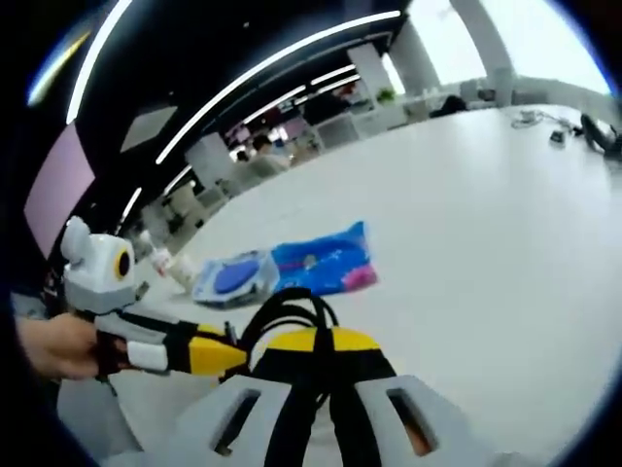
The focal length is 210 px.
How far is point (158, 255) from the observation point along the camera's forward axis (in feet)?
1.196

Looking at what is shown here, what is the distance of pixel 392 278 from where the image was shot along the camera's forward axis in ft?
0.651

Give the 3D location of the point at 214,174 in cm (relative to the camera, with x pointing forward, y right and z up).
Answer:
(472.9, -280.9, 165.8)

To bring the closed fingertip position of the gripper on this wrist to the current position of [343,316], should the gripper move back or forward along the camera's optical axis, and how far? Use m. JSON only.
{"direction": "forward", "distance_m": 0.061}

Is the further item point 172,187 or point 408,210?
point 172,187

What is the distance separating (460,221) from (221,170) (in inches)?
221.48

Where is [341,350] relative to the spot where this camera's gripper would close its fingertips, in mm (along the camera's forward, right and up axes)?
(-49, -2, 7)

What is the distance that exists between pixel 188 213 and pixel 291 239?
5.262m

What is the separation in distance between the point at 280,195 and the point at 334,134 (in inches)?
62.95

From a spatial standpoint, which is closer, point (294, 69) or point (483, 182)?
point (483, 182)

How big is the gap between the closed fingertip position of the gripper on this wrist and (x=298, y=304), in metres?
0.110

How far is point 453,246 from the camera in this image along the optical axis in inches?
7.40

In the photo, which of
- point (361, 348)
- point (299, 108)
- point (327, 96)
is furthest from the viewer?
point (299, 108)

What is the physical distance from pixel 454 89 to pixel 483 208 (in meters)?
3.920

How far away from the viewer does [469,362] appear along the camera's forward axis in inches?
3.79

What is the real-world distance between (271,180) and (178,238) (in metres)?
4.586

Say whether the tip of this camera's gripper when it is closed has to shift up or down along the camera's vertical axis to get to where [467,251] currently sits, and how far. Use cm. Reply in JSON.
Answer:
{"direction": "up", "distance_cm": 4.1}

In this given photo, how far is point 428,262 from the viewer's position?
0.626 ft

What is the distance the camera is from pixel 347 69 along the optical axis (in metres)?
3.957

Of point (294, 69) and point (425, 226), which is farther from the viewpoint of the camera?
point (294, 69)

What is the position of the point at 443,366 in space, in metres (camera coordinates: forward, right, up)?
(0.106, 0.087, -0.092)

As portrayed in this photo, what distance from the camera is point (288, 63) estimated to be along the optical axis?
3456mm

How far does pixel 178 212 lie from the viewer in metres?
4.324

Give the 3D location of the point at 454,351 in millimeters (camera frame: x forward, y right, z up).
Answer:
(110, 98, -83)

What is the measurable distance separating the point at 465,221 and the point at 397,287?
0.123m

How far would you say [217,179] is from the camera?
4.790 m

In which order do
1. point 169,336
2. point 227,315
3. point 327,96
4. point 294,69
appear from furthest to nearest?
1. point 294,69
2. point 327,96
3. point 227,315
4. point 169,336
